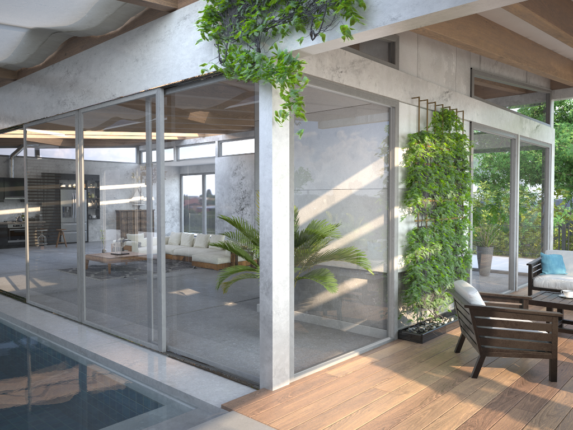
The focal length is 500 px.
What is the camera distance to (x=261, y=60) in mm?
4052

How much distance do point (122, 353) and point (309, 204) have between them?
8.38ft

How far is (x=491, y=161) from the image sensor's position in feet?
25.0

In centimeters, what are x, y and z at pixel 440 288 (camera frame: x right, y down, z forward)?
(186, 89, 600)

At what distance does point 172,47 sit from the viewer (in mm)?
4872

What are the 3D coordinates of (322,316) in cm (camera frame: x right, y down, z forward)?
(34, 94, 462)

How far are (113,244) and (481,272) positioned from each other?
17.1 ft

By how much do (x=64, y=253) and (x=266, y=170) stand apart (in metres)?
3.95

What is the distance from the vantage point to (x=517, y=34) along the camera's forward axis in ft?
22.2

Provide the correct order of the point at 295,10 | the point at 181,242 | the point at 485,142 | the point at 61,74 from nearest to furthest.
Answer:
the point at 295,10 → the point at 181,242 → the point at 61,74 → the point at 485,142

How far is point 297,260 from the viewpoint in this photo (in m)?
4.34

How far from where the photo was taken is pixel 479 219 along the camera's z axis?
7.35m

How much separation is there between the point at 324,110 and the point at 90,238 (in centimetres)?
343

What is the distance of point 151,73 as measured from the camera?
16.8 ft

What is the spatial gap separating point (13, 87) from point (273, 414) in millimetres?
6793

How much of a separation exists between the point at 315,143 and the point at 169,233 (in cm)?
183

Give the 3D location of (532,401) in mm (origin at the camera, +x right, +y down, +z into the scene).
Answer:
(1909, 1444, 3852)

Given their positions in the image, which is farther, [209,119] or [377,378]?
[209,119]

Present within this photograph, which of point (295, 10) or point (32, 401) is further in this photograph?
point (32, 401)

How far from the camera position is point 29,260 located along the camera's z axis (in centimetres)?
752

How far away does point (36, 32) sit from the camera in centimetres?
615

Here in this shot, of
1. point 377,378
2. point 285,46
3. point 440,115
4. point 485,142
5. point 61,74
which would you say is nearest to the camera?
point 285,46

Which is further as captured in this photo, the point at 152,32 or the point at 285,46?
the point at 152,32
